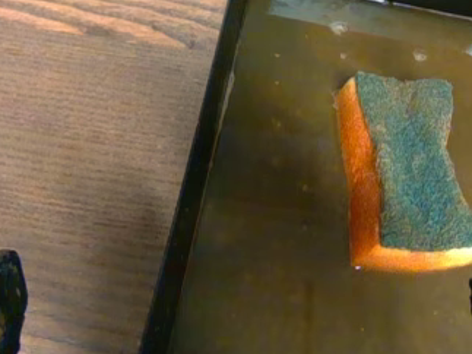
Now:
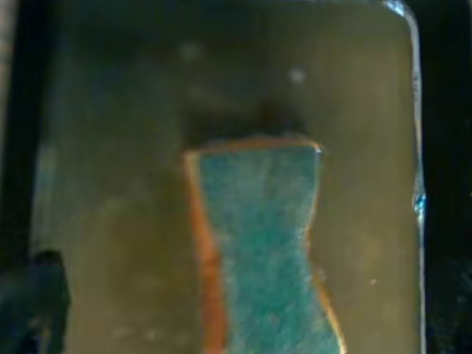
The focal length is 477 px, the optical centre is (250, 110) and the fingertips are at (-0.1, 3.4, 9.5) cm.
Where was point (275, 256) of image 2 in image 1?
[419, 157]
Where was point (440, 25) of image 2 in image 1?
out of view
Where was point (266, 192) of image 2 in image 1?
[411, 107]
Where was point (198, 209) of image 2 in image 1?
[354, 116]
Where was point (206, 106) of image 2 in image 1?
[352, 67]
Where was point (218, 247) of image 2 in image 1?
[374, 136]
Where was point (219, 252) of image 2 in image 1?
[375, 140]
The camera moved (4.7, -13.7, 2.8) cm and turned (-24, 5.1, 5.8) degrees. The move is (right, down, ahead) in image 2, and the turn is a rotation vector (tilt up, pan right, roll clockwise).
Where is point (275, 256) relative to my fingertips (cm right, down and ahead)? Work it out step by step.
Match in image 1: (419, 157)
Lens distortion: small
Without the rotation = (419, 157) rotated by (24, -5.1, -5.8) degrees = (373, -63)
Parallax in y = -63 - 256 = -319 px
Pixels from centre = -63 - 110 = -173 px
Depth = (focal length * move down - pixels from centre * move ahead) / parallax = (477 * (-13.7) - (-173) * 2.8) / (-319) = (-6534.9 - (-484.4)) / (-319) = -6050.5 / (-319) = 19.0 cm
Right of the camera = (x - centre x) * depth / focal length = (275 - 250) * 19.0 / 477 = 1.0 cm
Down from the camera = (y - centre y) * depth / focal length = (256 - 110) * 19.0 / 477 = 5.8 cm
Offset = (right, down, depth) - fingertips = (1.0, 5.8, 19.0) - (-0.1, 3.4, 9.5) = (1.1, 2.4, 9.5) cm
Is that point where the fingertips would close? no
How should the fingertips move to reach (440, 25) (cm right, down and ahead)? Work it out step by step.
Match in image 1: out of view, so can't triangulate
Depth by eye ~ 22.0 cm
Right of the camera = (x - centre x) * depth / focal length = (440 - 250) * 22.0 / 477 = 8.8 cm
Down from the camera = (y - centre y) * depth / focal length = (25 - 110) * 22.0 / 477 = -3.9 cm
Offset = (right, down, depth) - fingertips = (8.8, -3.9, 22.0) - (-0.1, 3.4, 9.5) = (8.9, -7.3, 12.5) cm
Is that point where the fingertips would close? no
